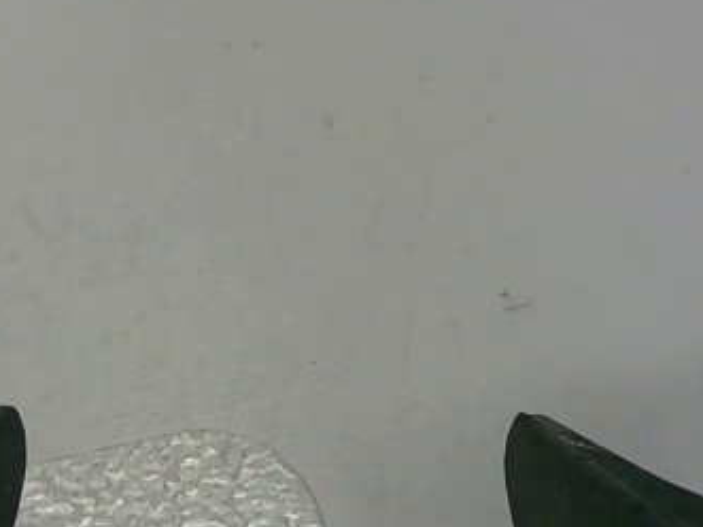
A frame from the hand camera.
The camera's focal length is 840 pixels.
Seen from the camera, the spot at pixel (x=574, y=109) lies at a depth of forty-one centimetres.
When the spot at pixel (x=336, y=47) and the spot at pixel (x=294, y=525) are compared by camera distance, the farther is the spot at pixel (x=336, y=47).
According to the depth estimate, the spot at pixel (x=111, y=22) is fifty-one centimetres from the camera.
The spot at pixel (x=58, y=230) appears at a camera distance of forty-three centimetres.
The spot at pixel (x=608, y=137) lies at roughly forty centimetres from the camera.
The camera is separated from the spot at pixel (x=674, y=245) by thirty-six centimetres.
